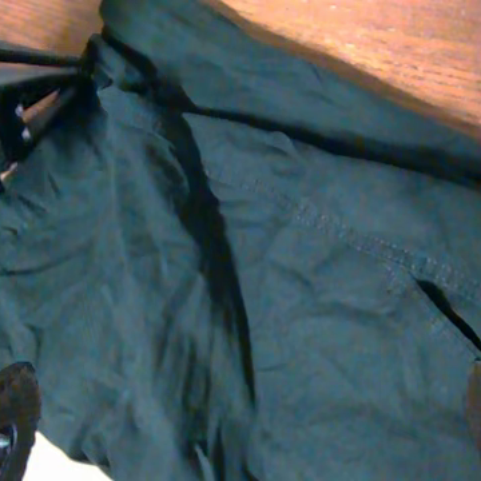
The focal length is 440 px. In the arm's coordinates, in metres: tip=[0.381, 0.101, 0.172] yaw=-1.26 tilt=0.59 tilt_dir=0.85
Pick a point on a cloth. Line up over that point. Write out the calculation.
Cloth: pixel (333, 294)
Going straight down, the gripper lands at: (342, 319)
Gap right in the image ≈ -0.006 m
Gap up in the image ≈ 0.014 m
Image right, in the arm's axes = (cos(yaw), sin(yaw)) = (cos(-1.26), sin(-1.26)) = (0.306, -0.952)
Image up, in the arm's axes = (-sin(yaw), cos(yaw)) = (0.952, 0.306)
Move = gap right × image right + gap up × image up = -0.006 × (0.306, -0.952) + 0.014 × (0.952, 0.306) = (0.011, 0.010) m
Goal = tip + move = (0.381, 0.101) + (0.011, 0.010) = (0.392, 0.111) m
Distance to move = √(0.011² + 0.010²) = 0.015 m
Lined up to begin with (within 0.02 m)? 0.015 < 0.02, so yes
